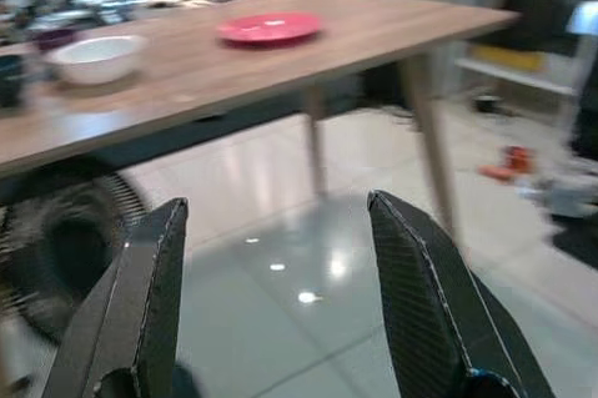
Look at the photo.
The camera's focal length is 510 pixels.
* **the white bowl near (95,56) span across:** 14 centimetres
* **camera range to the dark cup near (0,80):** 72 centimetres
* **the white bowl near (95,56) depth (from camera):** 85 centimetres
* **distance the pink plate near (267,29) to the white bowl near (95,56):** 33 centimetres
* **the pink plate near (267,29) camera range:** 97 centimetres
